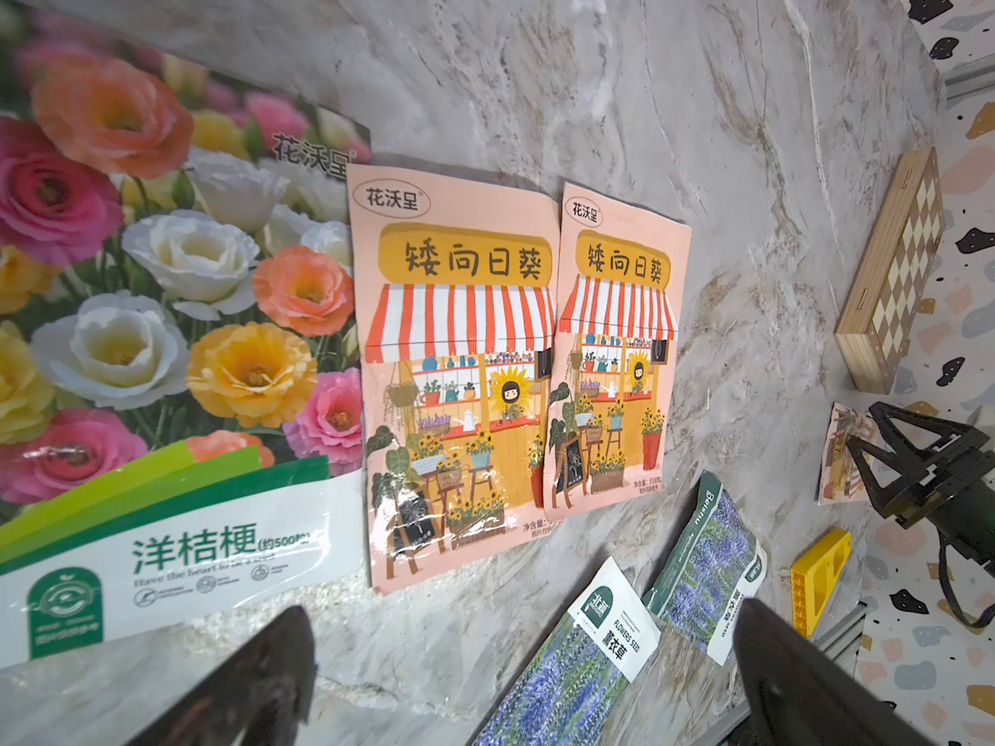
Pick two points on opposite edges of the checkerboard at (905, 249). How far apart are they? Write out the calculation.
Actual span ≈ 26.5 cm
Edges: (855, 383), (937, 164)
Span in pixels = √((937 - 855)² + (383 - 164)²) = 234 px
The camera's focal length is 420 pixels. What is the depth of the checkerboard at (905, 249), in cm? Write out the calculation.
Distance from the camera = focal length × actual span / span in pixels = 420 × 26.5 / 234 = 47.6 cm
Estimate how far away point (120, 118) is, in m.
0.126
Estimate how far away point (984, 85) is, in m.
0.564
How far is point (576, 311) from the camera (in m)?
0.236
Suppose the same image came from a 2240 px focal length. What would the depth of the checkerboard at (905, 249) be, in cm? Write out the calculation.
Distance from the camera = focal length × actual span / span in pixels = 2240 × 26.5 / 234 = 253.7 cm
